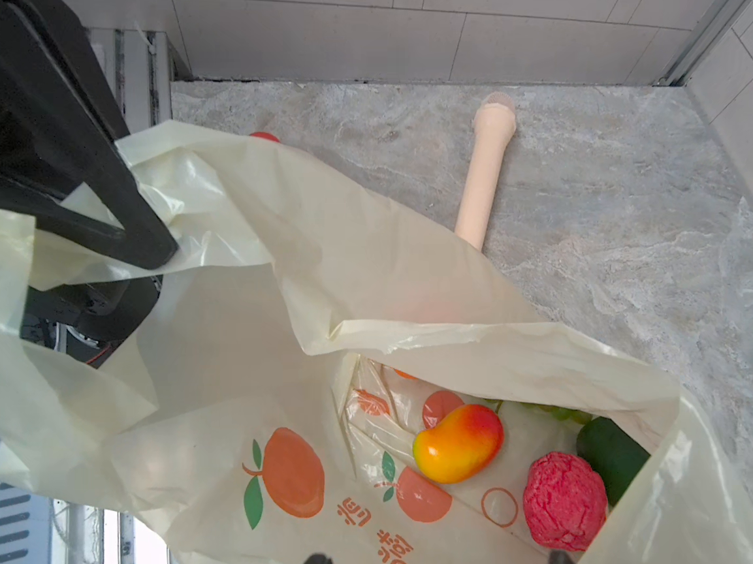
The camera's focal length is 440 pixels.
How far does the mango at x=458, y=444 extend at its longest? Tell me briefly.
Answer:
Maybe 7.4 centimeters.
